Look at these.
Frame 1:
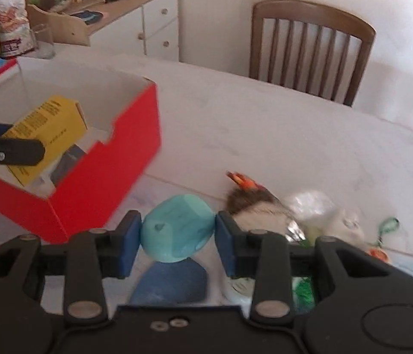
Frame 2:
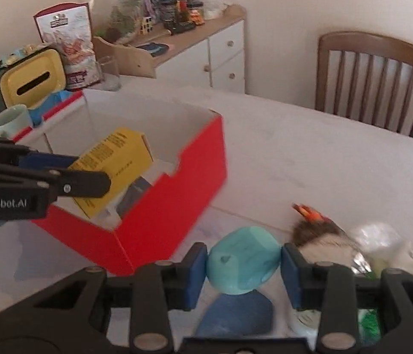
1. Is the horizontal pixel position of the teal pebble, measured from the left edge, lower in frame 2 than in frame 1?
no
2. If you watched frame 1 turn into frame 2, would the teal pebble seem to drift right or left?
right
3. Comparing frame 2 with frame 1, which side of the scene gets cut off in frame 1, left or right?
left
